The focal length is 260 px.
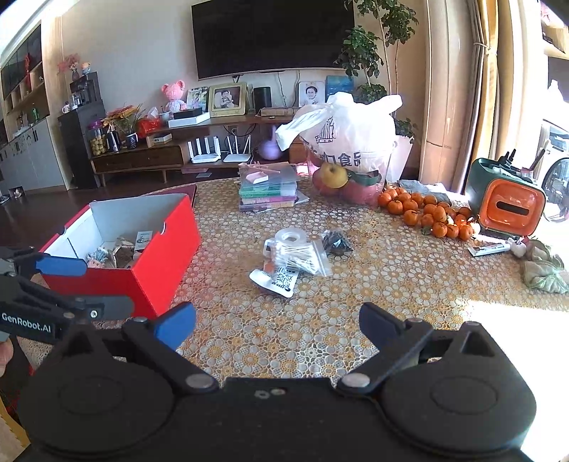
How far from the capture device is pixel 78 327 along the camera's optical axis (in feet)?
0.228

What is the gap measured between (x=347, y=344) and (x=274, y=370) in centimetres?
10.0

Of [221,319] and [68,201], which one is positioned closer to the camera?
[221,319]

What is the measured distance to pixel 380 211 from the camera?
584 millimetres

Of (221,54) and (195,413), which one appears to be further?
(221,54)

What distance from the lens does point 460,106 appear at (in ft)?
3.704

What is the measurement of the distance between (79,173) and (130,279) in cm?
287.4

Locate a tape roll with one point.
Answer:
(292,236)

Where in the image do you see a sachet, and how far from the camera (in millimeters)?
(279, 281), 401 millimeters

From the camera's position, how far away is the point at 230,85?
1.813 metres

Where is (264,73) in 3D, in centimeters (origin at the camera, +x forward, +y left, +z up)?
(171.4, 11.0, 128.6)

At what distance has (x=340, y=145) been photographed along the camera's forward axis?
504 mm

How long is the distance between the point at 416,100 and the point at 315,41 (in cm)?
79.6

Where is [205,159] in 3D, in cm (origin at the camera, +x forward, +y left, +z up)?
(196.9, 58.7, 66.4)

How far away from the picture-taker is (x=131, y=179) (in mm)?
2313

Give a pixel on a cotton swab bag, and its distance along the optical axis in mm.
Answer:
(302, 256), 429 mm

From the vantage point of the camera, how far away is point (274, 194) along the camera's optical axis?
0.598 meters

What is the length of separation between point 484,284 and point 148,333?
19.93 inches

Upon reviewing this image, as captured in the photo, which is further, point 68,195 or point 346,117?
point 68,195

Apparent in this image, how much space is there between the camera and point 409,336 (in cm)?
7.5
